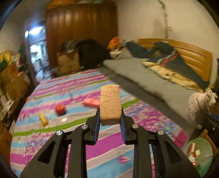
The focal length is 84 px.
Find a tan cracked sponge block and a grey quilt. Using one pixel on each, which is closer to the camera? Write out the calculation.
Tan cracked sponge block: pixel (110, 104), depth ≈ 10.7 cm
Grey quilt: pixel (150, 82), depth ≈ 66.5 cm
Compare the depths: 10.7 < 66.5
Answer: tan cracked sponge block
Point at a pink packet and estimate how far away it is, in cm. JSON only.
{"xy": [91, 102], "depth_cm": 54.7}
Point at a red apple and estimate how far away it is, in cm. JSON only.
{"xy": [60, 109], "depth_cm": 46.1}
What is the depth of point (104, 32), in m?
1.85
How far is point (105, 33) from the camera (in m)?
1.89
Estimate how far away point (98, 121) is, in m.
0.09
